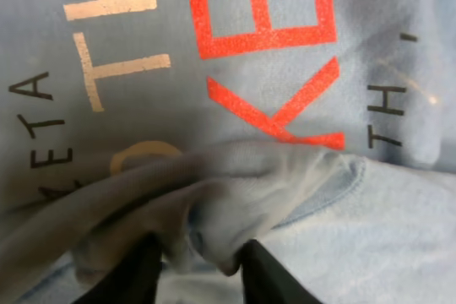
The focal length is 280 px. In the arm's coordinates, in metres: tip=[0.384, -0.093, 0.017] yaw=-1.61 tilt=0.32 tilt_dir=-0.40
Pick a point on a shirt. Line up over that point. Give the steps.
Shirt: at (271, 84)
Spot straight below the gripper: (198, 239)
Gap right in the image: about 0.030 m
Gap up in the image: about 0.058 m
Image right, in the arm's axes = (cos(yaw), sin(yaw)) = (cos(-1.61), sin(-1.61)) = (-0.039, -0.999)
Image up, in the arm's axes = (-sin(yaw), cos(yaw)) = (0.999, -0.039)
Move = gap right * image right + gap up * image up = 0.030 * (-0.039, -0.999) + 0.058 * (0.999, -0.039) = (0.057, -0.032) m
New position = tip + move = (0.384, -0.093) + (0.057, -0.032) = (0.441, -0.125) m
Length of the move = sqrt(0.057^2 + (-0.032)^2) = 0.065 m
Already lined up (within 0.02 m)? 0.065 >= 0.02, so no
